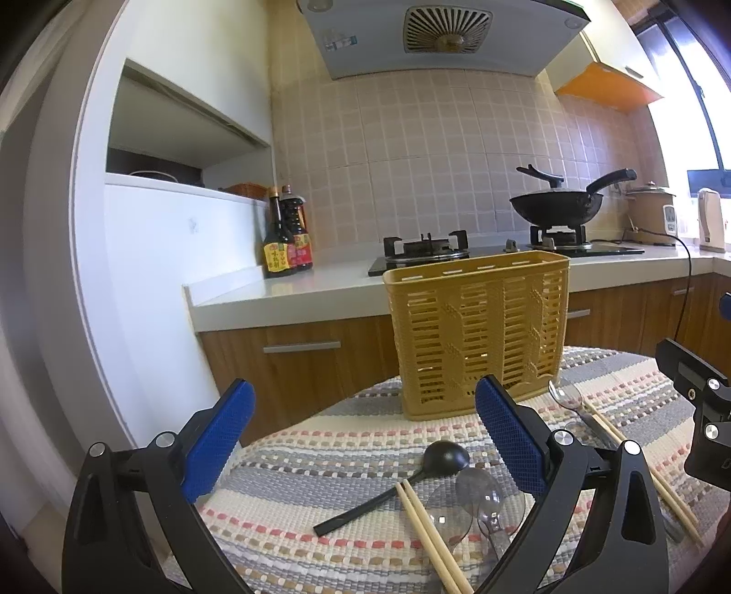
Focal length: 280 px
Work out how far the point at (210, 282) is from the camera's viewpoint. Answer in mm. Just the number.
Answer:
545
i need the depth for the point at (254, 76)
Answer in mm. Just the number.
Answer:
730
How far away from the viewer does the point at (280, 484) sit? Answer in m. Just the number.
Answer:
0.204
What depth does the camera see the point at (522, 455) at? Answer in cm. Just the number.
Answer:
6.7
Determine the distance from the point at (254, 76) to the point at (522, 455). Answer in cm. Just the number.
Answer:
120.2
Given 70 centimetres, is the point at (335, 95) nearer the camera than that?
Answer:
Nope
